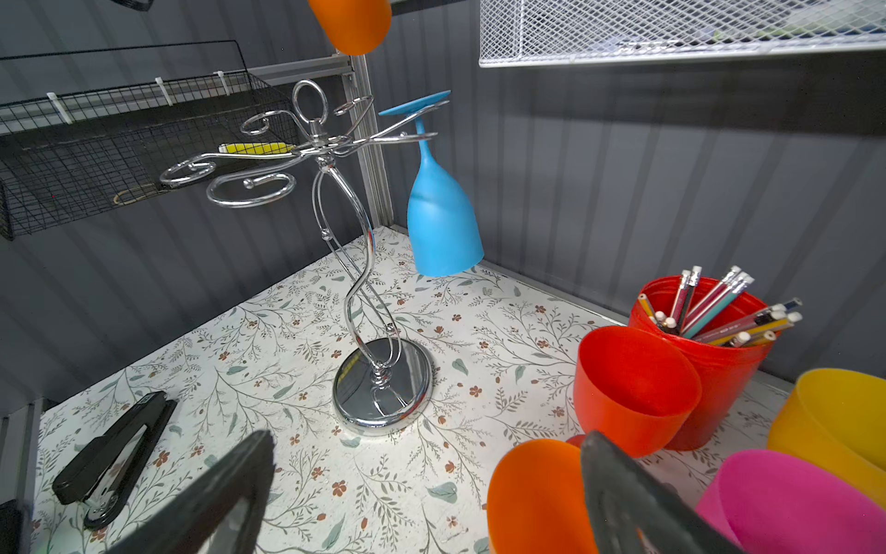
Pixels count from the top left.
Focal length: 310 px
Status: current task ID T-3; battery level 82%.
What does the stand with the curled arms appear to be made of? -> The stand appears to be made of shiny, polished metal.
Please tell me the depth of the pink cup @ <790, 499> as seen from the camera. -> around 19.0 centimeters
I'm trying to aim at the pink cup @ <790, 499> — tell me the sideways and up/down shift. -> right: 22.5 centimeters, then down: 11.5 centimeters
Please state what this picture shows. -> The picture shows a tabletop with a curled-arm stand holding a blue goblet, several colorful cups, a container of pencils and a black stapler.
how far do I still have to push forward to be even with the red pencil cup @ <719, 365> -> around 14.3 centimeters
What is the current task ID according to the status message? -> The current task ID is T-3.
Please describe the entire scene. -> A table with a floral-patterned surface stands in a corner between grey paneled walls, with mesh baskets mounted above it. A decorative stand holds an upside-down blue goblet, and a black stapler lies to the left. Brightly colored cups and a red container of pencils are gathered on the right, while dark, blurred gripper fingers appear at the bottom.
